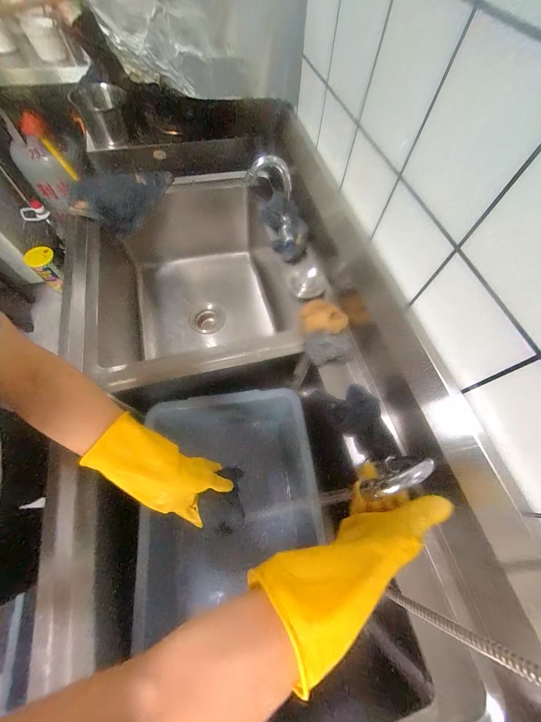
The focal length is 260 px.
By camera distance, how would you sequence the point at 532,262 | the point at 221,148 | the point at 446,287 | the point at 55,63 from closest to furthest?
the point at 532,262
the point at 446,287
the point at 221,148
the point at 55,63

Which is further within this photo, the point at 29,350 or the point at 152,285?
the point at 152,285

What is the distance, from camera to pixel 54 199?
1.261 metres

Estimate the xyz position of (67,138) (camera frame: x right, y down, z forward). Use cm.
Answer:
(-85.8, -94.3, 110.3)

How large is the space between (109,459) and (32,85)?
158.1 centimetres

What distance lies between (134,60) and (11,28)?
101.1 centimetres

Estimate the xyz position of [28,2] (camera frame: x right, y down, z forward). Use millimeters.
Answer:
(-856, -1269, 921)

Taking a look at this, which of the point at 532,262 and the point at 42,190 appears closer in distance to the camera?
the point at 532,262

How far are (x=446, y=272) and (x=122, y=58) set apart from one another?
2.490 ft

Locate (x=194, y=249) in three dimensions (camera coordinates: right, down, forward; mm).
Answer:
(-344, -503, 1176)

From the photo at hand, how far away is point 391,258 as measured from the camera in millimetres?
556

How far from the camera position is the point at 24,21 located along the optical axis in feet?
3.093

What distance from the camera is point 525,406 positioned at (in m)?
0.325

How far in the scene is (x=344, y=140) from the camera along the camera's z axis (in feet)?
1.716

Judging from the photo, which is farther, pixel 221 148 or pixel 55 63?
pixel 55 63

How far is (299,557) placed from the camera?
0.265m

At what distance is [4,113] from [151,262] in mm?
1005

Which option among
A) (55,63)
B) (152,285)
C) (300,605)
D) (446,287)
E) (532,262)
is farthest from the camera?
(55,63)

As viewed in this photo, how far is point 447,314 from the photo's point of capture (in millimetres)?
359

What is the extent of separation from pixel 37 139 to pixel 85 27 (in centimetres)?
45.4

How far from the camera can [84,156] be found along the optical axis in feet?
3.709

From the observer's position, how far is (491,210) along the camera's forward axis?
267 mm

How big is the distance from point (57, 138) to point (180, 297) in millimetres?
1005
